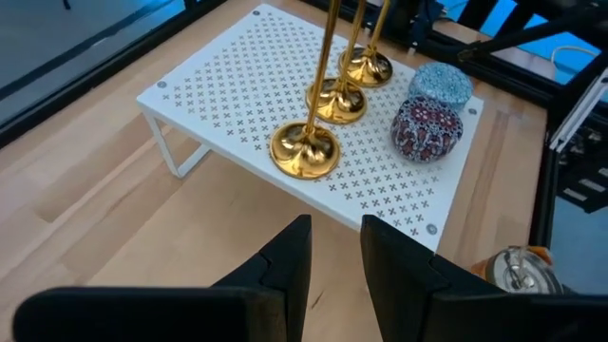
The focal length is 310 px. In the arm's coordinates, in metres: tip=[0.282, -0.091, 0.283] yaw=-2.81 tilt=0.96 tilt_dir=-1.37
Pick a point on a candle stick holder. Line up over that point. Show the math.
Candle stick holder: at (305, 146)
Going straight down, the gripper lands at: (271, 332)
Gap right in the image ≈ 0.010 m
Gap up in the image ≈ 0.133 m
Image right, in the arm's axes = (cos(yaw), sin(yaw)) = (cos(-2.81), sin(-2.81)) = (-0.946, -0.326)
Image up, in the arm's axes = (-sin(yaw), cos(yaw)) = (0.326, -0.946)
Move = gap right * image right + gap up * image up = 0.010 * (-0.946, -0.326) + 0.133 * (0.326, -0.946) = (0.034, -0.129) m
Target = tip + move = (0.282, -0.091) + (0.034, -0.129) = (0.316, -0.220) m
Distance to move = sqrt(0.034^2 + (-0.129)^2) = 0.133 m
Lined up already (within 0.02 m)? 0.133 >= 0.02, so no
